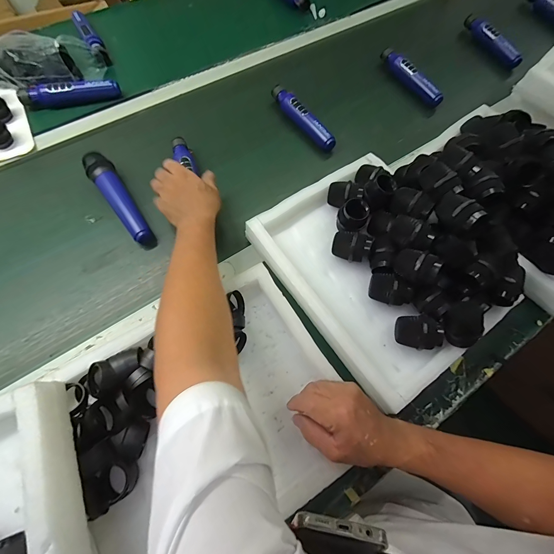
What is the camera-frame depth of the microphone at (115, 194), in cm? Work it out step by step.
Edges: (87, 153), (155, 245)
Actual size parallel to the image plane ≈ 20.8 cm
Apparent size = √((155 - 87)² + (245 - 153)²) = 114 px
Focal length ≈ 300 px
Distance = focal length × actual size / apparent size = 300 × 20.8 / 114 = 54.7 cm
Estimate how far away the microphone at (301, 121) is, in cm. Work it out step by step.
Edges: (273, 88), (333, 149)
Actual size parallel to the image plane ≈ 18.3 cm
Apparent size = √((333 - 273)² + (149 - 88)²) = 86 px
Distance = focal length × actual size / apparent size = 300 × 18.3 / 86 = 63.8 cm
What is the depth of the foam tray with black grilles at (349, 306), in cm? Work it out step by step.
Edges: (304, 187), (420, 392)
Actual size parallel to the image plane ≈ 36.1 cm
Apparent size = √((420 - 304)² + (392 - 187)²) = 236 px
Distance = focal length × actual size / apparent size = 300 × 36.1 / 236 = 45.9 cm
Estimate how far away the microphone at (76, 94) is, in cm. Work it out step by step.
Edges: (20, 99), (121, 90)
Actual size parallel to the image plane ≈ 21.4 cm
Apparent size = √((121 - 20)² + (99 - 90)²) = 101 px
Distance = focal length × actual size / apparent size = 300 × 21.4 / 101 = 63.6 cm
